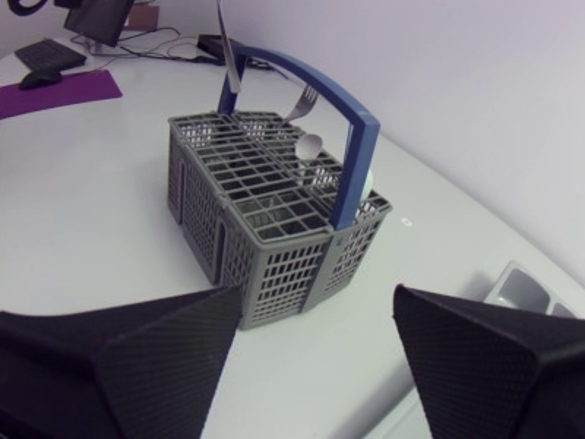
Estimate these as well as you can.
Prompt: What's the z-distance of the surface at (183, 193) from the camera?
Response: 34.7 centimeters

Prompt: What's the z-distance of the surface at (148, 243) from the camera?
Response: 35.6 centimeters

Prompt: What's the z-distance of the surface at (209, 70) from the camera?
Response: 93.3 centimeters

